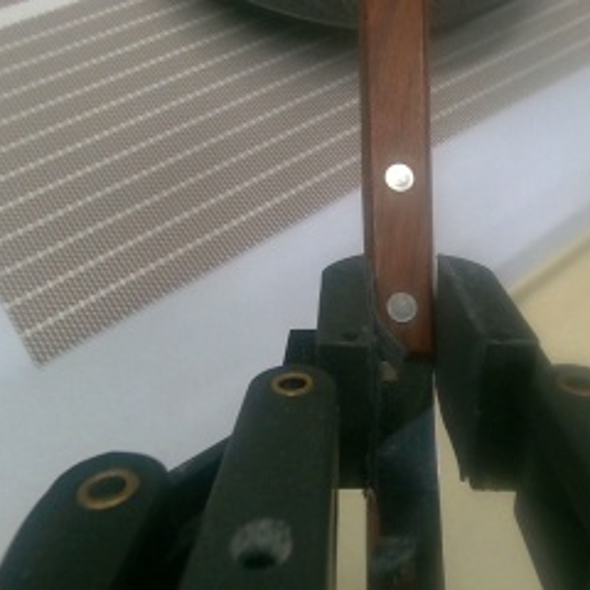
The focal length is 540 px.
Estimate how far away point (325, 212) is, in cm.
21.1
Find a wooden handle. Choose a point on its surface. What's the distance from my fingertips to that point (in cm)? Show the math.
Where the fingertips would meet: at (396, 304), depth ≈ 11.2 cm
Wooden handle: at (404, 288), depth ≈ 9.6 cm
Ahead = object depth - fingertip depth = 9.6 - 11.2 = -1.6 cm
Right of the fingertips ≈ 0.0 cm
Down from the fingertips ≈ -0.3 cm
Distance = sqrt(ahead^2 + right^2 + down^2) = sqrt((-1.6)^2 + 0.0^2 + (-0.3)^2) = 1.6 cm
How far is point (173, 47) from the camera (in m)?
0.237
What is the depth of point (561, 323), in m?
0.198
